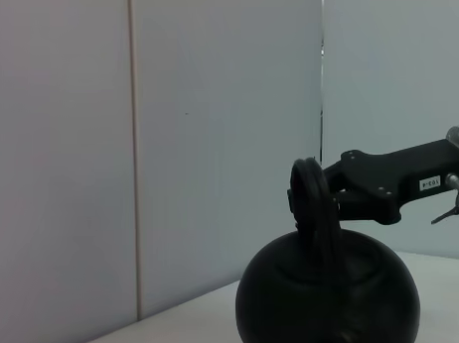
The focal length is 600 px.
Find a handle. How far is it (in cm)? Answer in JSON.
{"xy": [324, 240], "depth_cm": 38.5}
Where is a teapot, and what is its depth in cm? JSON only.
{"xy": [326, 309], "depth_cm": 37.5}
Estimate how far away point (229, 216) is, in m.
0.740
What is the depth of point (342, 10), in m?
0.903
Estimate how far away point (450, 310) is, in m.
0.644
